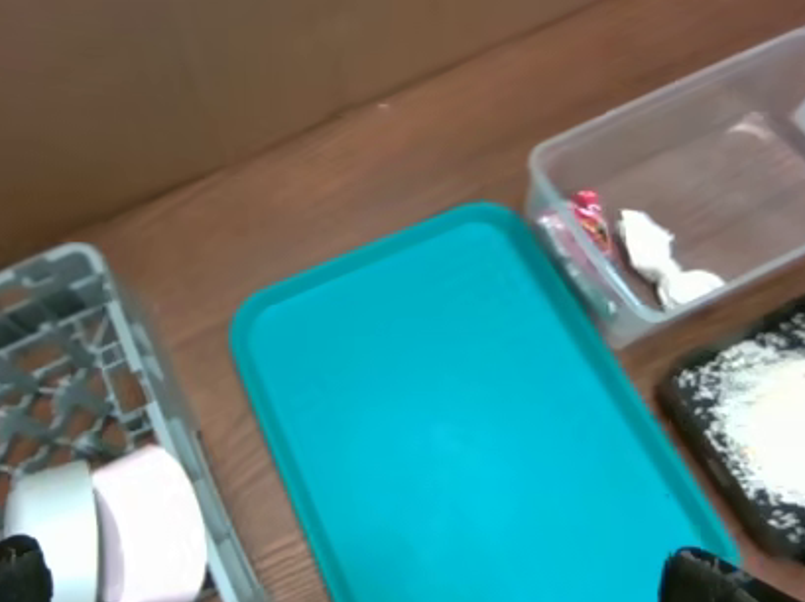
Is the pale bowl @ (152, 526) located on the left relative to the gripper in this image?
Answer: yes
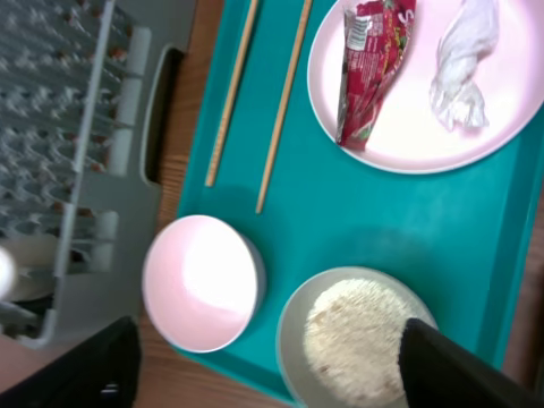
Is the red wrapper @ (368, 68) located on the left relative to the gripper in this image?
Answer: no
